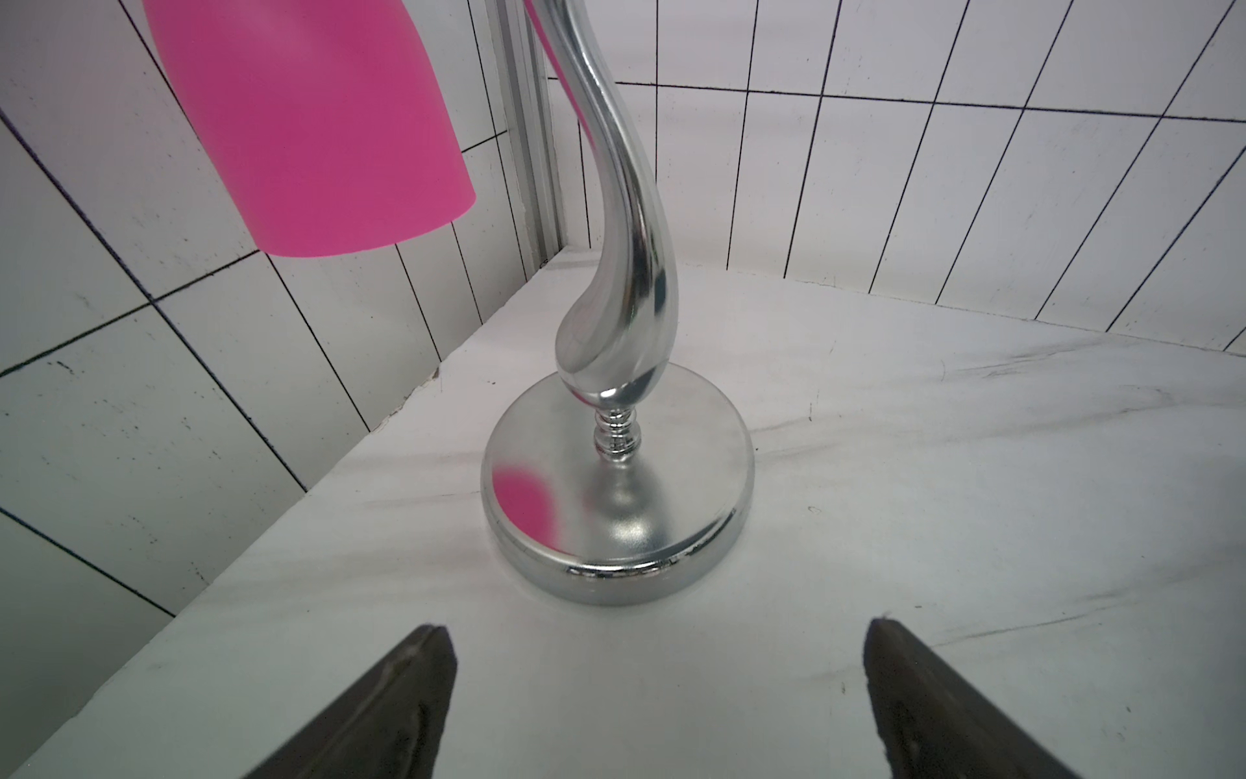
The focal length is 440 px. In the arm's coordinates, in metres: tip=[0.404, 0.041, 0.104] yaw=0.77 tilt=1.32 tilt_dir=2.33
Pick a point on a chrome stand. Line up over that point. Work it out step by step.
Chrome stand: pixel (616, 513)
Going straight down, the gripper lands at: (633, 750)
Offset right in the image ≈ -0.008 m
Offset up in the image ≈ 0.080 m
Image right, in the arm's axes = (cos(yaw), sin(yaw)) = (cos(0.77), sin(0.77)) = (0.718, 0.696)
Image up, in the arm's axes = (-sin(yaw), cos(yaw)) = (-0.696, 0.718)
Move = offset right × image right + offset up × image up = -0.008 × (0.718, 0.696) + 0.080 × (-0.696, 0.718) = (-0.061, 0.052) m
Target = tip + move = (0.404, 0.041) + (-0.061, 0.052) = (0.343, 0.093) m
Distance to move = √((-0.061)² + 0.052²) = 0.080 m
Lined up already (within 0.02 m)? 0.080 ≥ 0.02, so no
